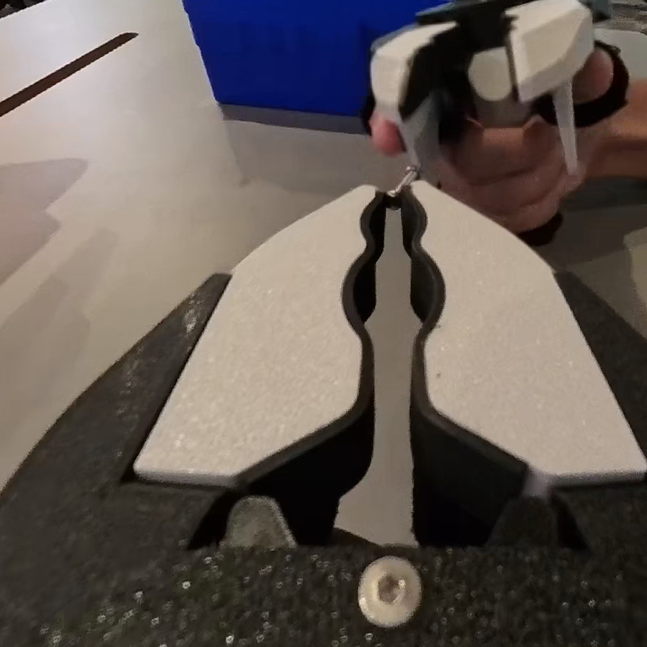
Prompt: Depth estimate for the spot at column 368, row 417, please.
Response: 3.0in

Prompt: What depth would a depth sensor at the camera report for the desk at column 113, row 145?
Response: 15.8in

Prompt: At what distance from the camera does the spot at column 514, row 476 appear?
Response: 2.6in

